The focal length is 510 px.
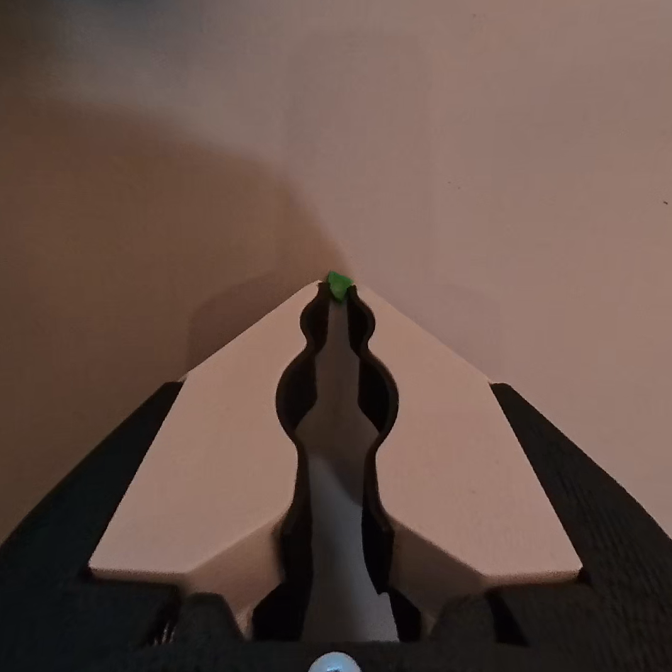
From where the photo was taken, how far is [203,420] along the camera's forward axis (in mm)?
88

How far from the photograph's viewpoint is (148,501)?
0.241 ft

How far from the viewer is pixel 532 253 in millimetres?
162

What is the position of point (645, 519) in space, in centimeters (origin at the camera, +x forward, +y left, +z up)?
(7.0, -4.3, -2.5)

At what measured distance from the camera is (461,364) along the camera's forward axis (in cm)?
10.1

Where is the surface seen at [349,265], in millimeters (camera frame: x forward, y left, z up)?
(159, -5, 22)

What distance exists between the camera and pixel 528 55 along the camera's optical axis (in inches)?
7.07

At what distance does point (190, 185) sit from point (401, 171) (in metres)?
0.069

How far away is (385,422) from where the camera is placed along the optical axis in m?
0.100

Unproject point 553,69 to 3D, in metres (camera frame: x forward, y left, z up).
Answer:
(0.179, -0.078, 0.095)

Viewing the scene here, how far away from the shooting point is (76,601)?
62mm

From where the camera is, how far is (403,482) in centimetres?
7.6

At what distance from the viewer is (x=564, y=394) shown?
5.99 inches

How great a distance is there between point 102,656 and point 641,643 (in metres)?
0.060

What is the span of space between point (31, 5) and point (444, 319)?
0.177m
